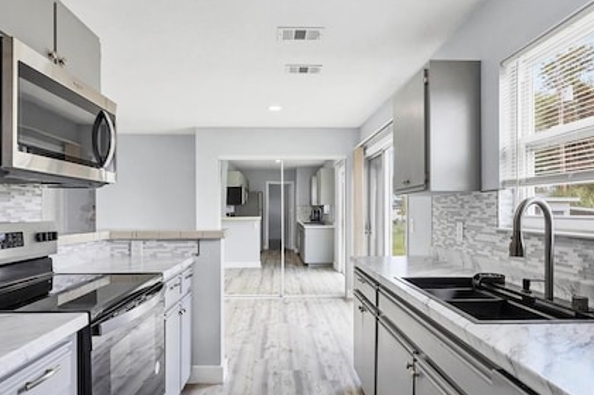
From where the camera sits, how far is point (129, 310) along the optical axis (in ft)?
5.74

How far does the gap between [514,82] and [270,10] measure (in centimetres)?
143

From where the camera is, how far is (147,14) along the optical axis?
279cm

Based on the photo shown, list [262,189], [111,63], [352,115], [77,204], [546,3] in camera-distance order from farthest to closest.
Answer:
[262,189] > [352,115] > [111,63] > [77,204] > [546,3]

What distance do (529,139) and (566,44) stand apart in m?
0.44

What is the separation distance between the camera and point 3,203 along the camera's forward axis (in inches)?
80.9

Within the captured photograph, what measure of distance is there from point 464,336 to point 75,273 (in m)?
1.91

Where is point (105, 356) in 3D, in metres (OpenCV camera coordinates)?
(-0.66, 0.55, 1.51)

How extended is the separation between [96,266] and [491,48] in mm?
2544

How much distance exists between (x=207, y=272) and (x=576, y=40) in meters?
2.46

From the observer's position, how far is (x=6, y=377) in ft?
3.28

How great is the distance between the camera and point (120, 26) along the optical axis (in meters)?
2.93

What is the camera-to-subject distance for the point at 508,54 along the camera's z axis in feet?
7.74

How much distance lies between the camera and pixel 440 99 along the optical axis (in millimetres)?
2562

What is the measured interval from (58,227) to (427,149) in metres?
2.31

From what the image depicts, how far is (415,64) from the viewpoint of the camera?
12.4 feet

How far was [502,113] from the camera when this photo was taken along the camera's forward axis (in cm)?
241

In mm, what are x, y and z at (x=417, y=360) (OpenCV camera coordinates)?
(457, 618, 1679)

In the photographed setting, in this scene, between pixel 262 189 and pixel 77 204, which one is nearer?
pixel 77 204

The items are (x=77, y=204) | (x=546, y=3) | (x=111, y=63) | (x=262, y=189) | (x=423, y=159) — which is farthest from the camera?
(x=262, y=189)

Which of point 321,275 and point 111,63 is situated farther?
point 321,275

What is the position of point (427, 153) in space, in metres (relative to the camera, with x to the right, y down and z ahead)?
(0.73, -0.24, 2.56)

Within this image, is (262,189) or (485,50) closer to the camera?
(485,50)
